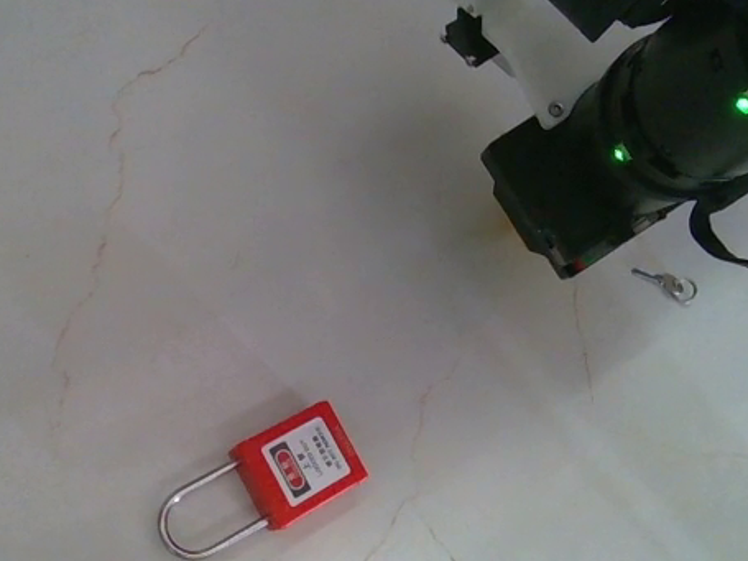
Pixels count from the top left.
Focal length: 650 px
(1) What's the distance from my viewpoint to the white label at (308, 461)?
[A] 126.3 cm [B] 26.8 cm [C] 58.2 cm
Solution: B
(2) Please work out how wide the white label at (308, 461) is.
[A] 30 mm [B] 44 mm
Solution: A
